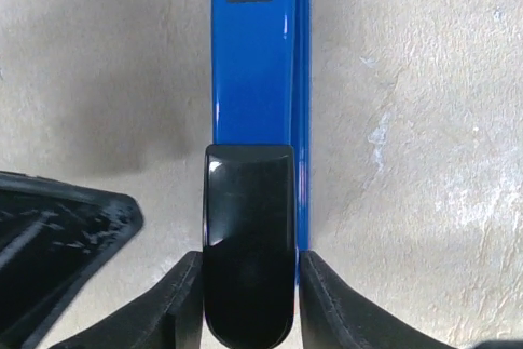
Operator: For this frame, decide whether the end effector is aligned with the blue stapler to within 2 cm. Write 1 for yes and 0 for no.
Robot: 0
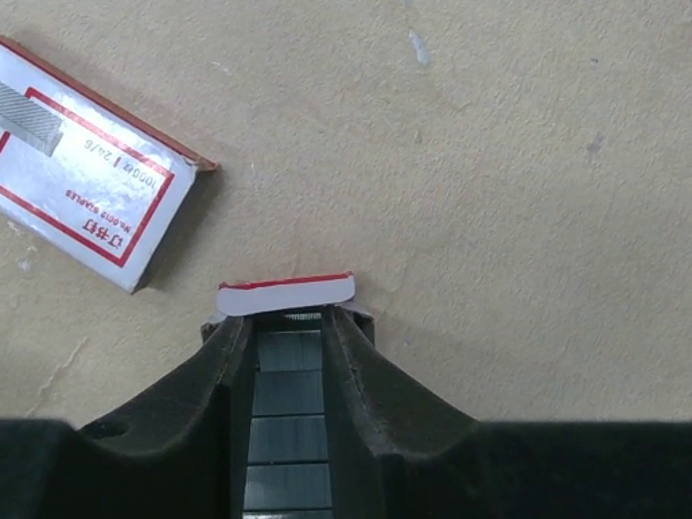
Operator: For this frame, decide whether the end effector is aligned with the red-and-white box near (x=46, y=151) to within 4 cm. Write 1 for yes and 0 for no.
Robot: 0
